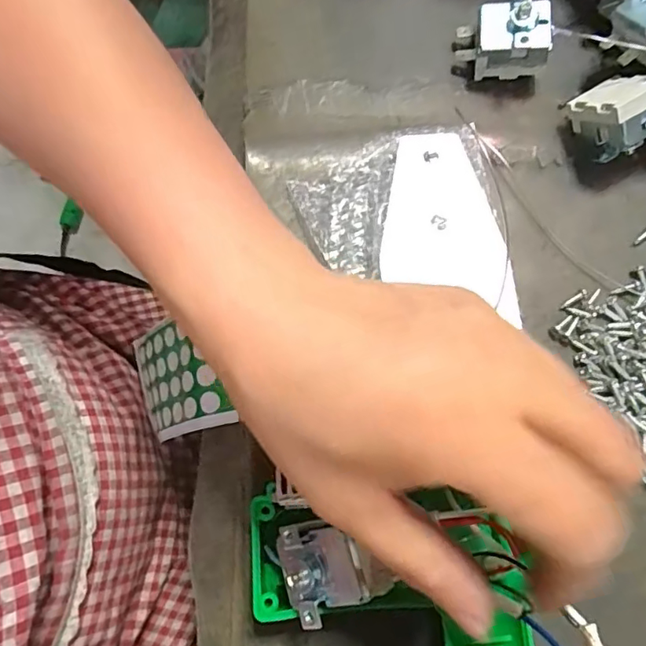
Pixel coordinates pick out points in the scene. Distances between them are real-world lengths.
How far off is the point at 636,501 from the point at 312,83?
25.9 centimetres

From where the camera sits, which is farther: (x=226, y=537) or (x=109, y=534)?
(x=109, y=534)

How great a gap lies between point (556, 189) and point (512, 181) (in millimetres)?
24

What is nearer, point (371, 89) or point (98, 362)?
point (371, 89)

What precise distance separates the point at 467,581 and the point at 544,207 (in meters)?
0.193

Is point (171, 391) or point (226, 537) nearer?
point (226, 537)

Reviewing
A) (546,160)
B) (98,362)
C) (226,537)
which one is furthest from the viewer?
(98,362)

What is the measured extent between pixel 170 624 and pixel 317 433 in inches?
10.79

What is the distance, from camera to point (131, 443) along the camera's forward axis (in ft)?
1.016

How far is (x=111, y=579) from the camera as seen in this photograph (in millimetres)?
281

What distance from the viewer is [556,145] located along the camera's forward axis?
269mm

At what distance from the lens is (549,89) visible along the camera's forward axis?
0.279 metres

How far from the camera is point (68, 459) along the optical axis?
267 millimetres

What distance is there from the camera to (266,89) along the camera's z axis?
0.901 feet

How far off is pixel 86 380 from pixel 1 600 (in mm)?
123

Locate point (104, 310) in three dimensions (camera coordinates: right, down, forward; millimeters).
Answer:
(-153, -8, 371)

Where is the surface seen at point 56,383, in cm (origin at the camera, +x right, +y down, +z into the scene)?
(-14.4, 3.3, 28.6)

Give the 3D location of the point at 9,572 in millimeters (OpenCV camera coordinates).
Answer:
(-128, 102, 216)

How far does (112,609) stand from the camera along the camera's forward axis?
28.3 cm

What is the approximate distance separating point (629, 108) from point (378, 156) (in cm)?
11.6

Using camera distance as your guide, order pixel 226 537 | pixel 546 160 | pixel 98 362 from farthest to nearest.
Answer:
pixel 98 362, pixel 546 160, pixel 226 537

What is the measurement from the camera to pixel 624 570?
22.7cm

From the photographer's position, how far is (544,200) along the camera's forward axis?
26.4cm
